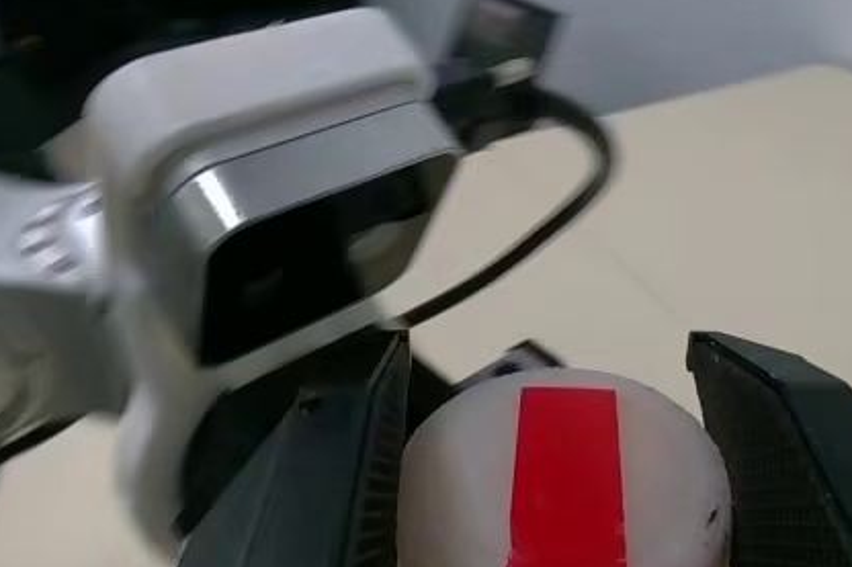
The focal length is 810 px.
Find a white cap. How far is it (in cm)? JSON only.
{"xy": [564, 506], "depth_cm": 8.0}
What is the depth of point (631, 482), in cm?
8.2
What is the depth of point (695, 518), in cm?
8.1
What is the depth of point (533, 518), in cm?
7.9
